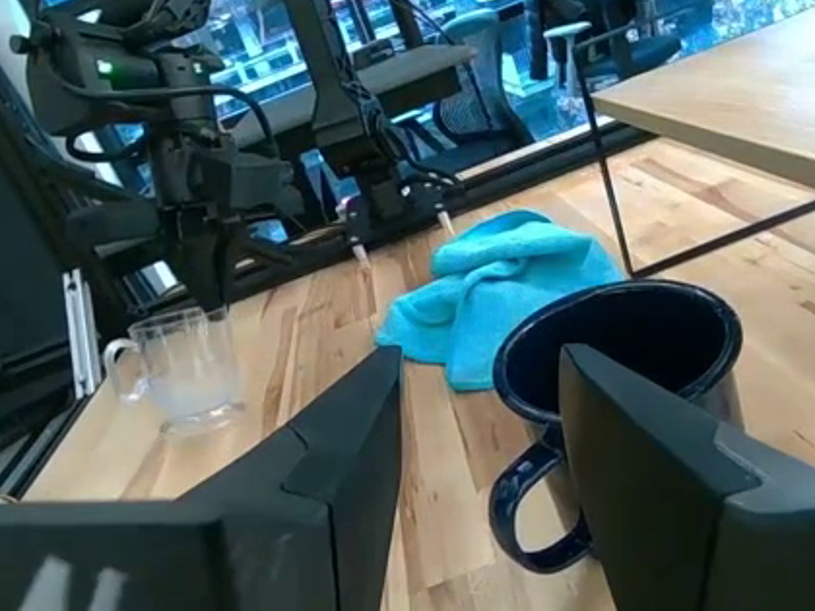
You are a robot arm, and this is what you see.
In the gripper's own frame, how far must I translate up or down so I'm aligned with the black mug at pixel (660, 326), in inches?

down by 3

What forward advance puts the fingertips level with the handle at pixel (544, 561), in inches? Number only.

4

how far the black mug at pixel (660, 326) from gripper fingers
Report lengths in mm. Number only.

213

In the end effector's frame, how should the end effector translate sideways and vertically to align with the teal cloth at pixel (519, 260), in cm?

right by 6 / down by 13

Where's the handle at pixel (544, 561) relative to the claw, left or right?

right

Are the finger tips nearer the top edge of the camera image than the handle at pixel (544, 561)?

yes

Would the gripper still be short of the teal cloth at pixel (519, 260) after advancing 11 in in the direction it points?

yes

